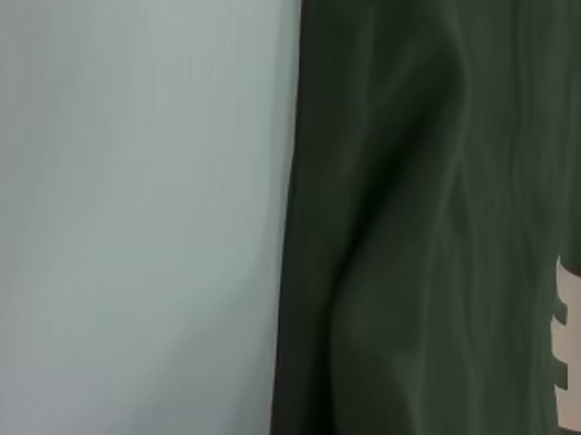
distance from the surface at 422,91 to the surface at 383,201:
2.7 cm
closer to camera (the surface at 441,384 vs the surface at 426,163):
the surface at 426,163
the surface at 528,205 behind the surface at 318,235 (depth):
11.7 cm
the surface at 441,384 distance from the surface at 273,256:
7.6 cm
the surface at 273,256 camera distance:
22.0 cm
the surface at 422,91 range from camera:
24.4 cm
